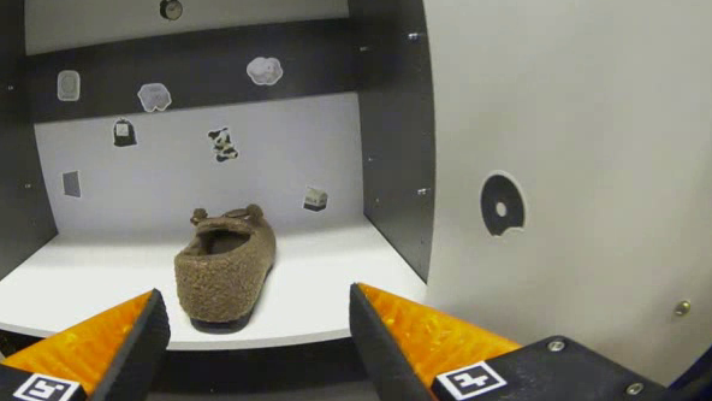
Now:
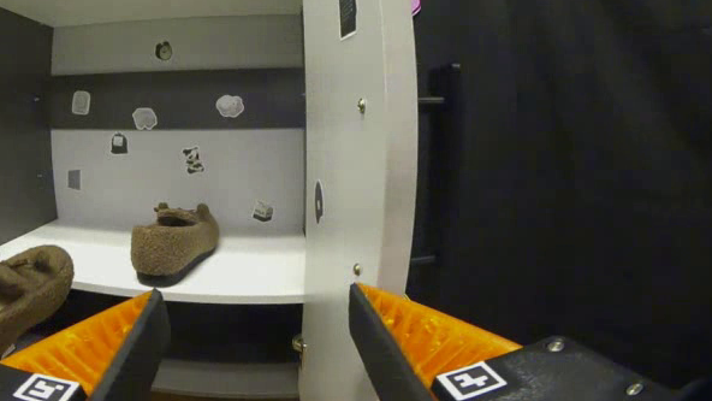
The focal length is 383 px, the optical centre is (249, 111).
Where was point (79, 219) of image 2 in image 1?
[87, 233]
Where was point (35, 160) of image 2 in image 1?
[19, 167]
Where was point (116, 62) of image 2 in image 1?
[109, 29]
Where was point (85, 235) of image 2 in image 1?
[100, 256]
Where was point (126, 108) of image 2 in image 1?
[129, 88]
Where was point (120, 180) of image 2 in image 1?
[132, 178]
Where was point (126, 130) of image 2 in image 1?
[132, 115]
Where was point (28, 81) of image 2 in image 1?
out of view
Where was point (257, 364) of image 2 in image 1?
[344, 388]
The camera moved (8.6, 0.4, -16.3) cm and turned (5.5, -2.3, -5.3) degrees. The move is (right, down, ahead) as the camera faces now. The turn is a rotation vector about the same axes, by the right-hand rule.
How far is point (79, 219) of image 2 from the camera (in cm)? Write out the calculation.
Match in image 1: (87, 233)
Lens distortion: too large to triangulate
Depth ~ 76.0 cm
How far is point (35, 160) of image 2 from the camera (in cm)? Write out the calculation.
Match in image 1: (19, 167)
Lens distortion: too large to triangulate
Depth ~ 69.4 cm
